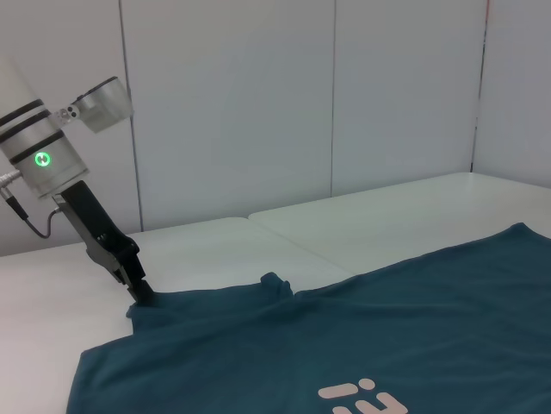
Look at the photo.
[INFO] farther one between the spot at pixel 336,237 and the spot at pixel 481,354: The spot at pixel 336,237
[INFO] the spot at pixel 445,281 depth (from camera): 64 cm
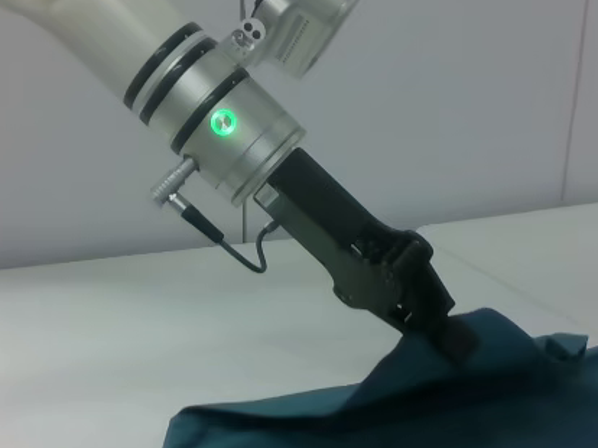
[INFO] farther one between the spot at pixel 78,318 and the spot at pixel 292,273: The spot at pixel 292,273
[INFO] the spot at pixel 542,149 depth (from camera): 101 cm
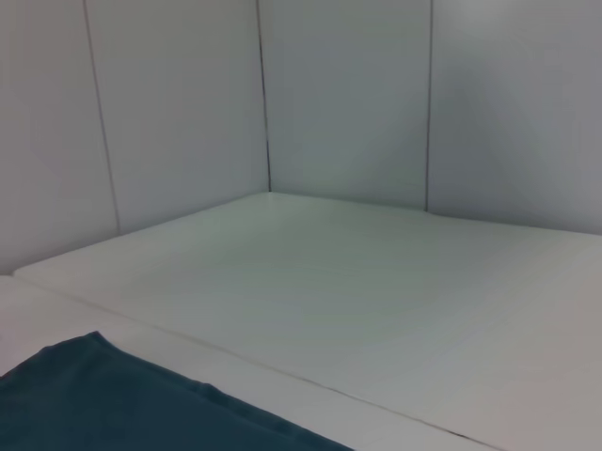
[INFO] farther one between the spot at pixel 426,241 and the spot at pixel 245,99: The spot at pixel 245,99
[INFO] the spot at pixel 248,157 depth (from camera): 123 cm
